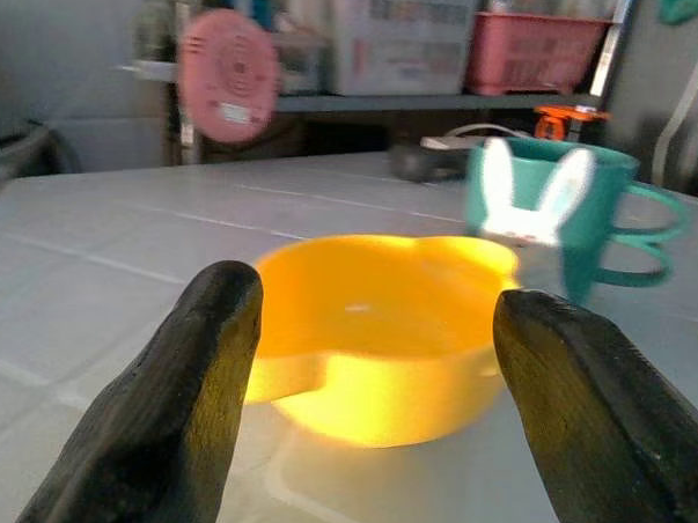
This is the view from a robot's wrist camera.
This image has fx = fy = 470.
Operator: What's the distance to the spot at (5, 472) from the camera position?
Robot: 0.170m
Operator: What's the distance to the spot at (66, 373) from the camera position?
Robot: 0.223m
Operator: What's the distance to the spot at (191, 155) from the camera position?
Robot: 0.646m
